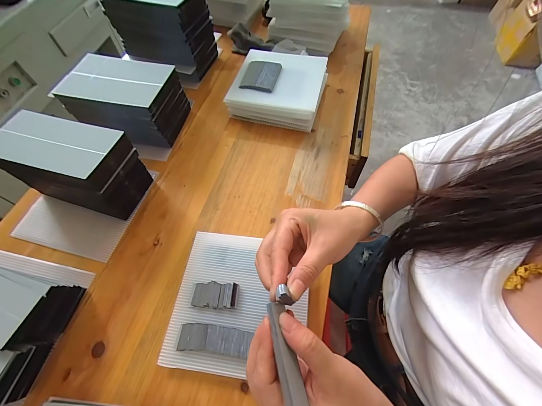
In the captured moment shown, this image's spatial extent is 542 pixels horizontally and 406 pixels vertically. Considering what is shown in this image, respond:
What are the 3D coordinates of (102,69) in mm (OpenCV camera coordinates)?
(-275, -219, 411)

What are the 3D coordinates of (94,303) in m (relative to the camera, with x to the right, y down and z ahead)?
(-0.226, 0.129, 0.321)

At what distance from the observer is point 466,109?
146.1 cm

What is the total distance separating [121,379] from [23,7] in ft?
3.917

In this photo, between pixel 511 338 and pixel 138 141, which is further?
pixel 138 141

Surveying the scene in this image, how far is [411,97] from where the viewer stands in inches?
59.64

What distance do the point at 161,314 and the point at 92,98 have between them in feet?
1.095

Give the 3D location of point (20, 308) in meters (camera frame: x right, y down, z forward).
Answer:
(-0.255, 0.107, 0.256)

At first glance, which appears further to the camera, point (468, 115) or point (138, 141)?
point (468, 115)

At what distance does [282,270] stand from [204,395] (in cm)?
18.0

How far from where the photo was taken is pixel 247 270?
0.326 m

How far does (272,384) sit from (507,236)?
217mm

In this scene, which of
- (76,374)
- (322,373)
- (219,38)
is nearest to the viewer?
(322,373)

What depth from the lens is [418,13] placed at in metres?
1.720

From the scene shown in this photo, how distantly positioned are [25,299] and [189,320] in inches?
6.58

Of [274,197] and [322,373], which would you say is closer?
[322,373]

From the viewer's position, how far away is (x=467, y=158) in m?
0.263

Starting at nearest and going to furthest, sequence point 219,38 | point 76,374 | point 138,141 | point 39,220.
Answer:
point 76,374
point 39,220
point 138,141
point 219,38

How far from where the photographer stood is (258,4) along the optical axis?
1.931 feet

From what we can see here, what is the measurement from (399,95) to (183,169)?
1.573 meters

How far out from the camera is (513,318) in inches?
7.70

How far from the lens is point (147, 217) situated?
386 millimetres

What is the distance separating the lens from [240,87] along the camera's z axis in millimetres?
456
